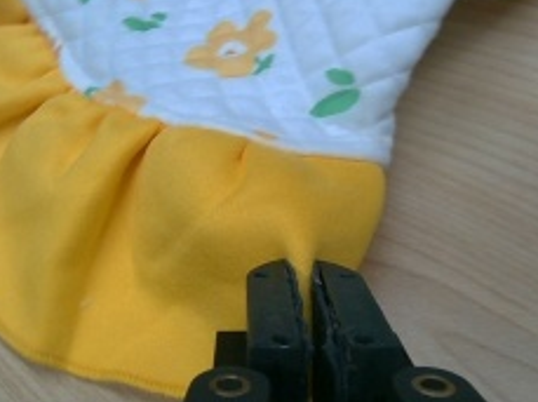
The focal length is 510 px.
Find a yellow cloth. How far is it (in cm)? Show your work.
Location: (104, 215)
Endpoints: (20, 351), (133, 116)
Apparent span = √((133 − 20)² + (351 − 116)²) = 261 px
Physical span ≈ 7.3 cm
Distance from the camera = focal length × physical span ÷ apparent span = 510 × 7.3 ÷ 261 = 14.3 cm
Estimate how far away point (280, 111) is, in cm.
14.0
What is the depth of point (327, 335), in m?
0.082
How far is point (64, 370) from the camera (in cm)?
13.1
